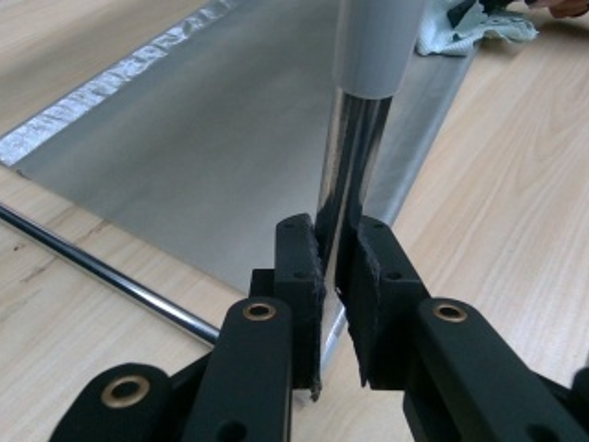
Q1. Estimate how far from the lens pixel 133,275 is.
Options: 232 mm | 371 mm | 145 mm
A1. 232 mm

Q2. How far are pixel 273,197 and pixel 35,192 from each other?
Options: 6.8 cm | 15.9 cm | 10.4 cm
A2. 15.9 cm

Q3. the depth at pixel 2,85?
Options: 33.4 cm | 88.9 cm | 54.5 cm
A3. 33.4 cm

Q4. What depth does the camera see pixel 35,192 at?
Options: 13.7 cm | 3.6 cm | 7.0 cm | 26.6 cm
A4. 26.6 cm

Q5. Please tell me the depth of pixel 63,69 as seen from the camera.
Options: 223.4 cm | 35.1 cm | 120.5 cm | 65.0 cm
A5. 35.1 cm

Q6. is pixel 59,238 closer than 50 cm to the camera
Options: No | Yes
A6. Yes

